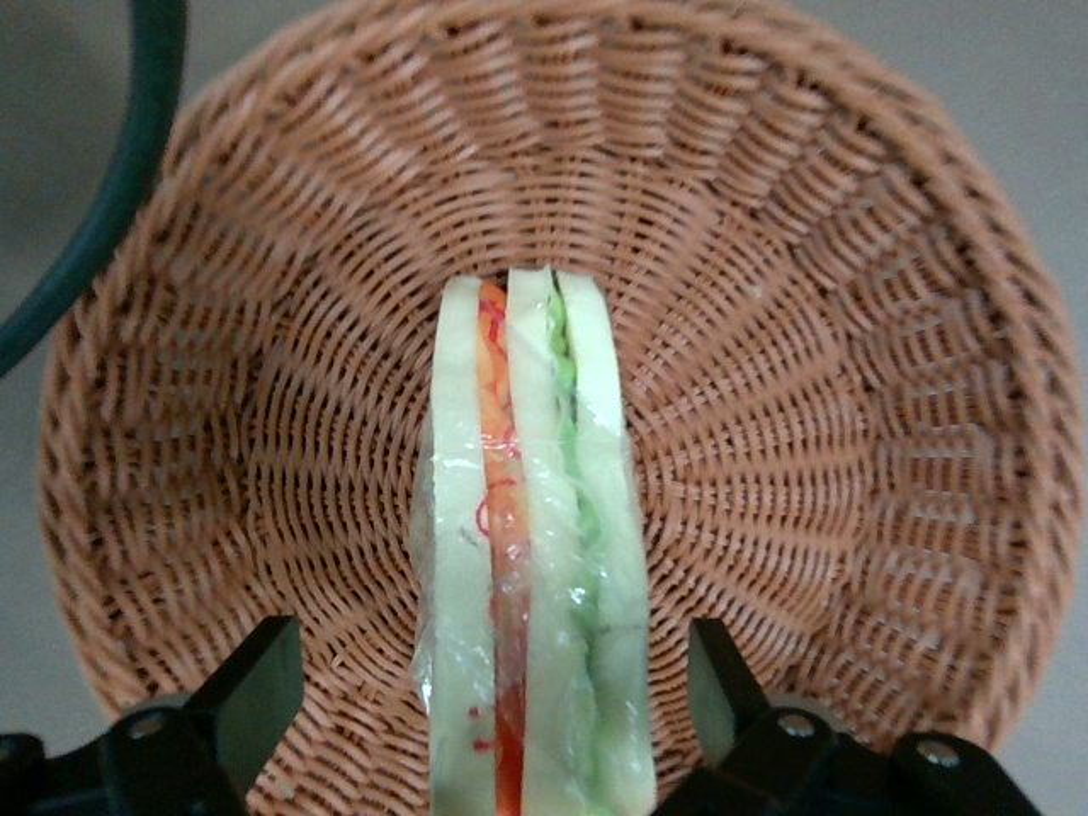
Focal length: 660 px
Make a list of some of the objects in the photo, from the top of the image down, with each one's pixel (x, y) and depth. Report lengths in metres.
brown wicker basket: [849, 371]; 0.219 m
wrapped sandwich: [529, 553]; 0.146 m

